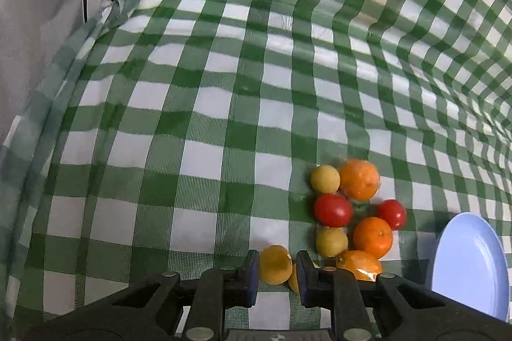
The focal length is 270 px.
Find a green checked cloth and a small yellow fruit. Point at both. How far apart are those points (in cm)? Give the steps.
Green checked cloth: pixel (232, 73), depth ≈ 24.9 cm
Small yellow fruit: pixel (324, 176), depth ≈ 22.7 cm
Difference across the image ≈ 13.8 cm
Depth difference = 24.9 - 22.7 = 2.2 cm
Straight-line distance = √(difference across the image² + depth difference²) = √(13.8² + 2.2²) = 14.0 cm
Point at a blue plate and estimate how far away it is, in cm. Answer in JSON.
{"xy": [467, 269], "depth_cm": 26.9}
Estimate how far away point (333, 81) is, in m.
0.297
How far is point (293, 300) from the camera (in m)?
0.196
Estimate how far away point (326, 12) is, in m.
0.321
